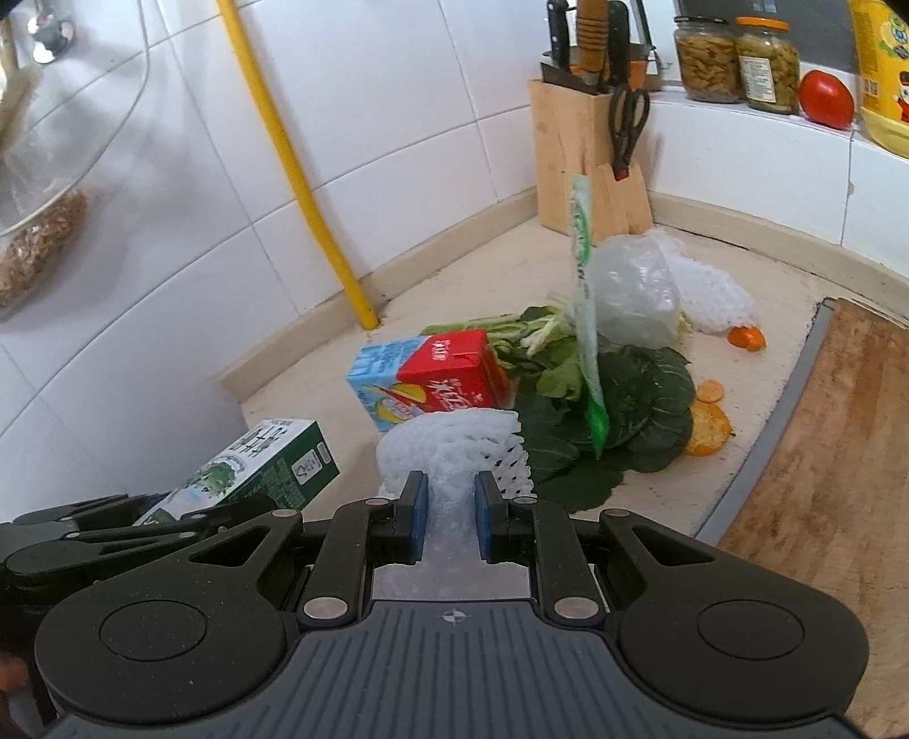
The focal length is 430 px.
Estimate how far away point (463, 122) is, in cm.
47.9
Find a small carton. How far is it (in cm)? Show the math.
Position in the image: (402, 381)
Opposite edges: (355, 392), (497, 364)
Size in the image = √((497 - 355)² + (392 - 364)²) = 145 px
True size ≈ 11.0 cm
Depth = focal length · true size / size in the image = 430 · 11.0 / 145 = 32.6 cm
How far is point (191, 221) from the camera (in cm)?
35.3
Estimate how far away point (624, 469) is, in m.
0.262
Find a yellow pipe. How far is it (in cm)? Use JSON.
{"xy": [295, 175], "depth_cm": 38.5}
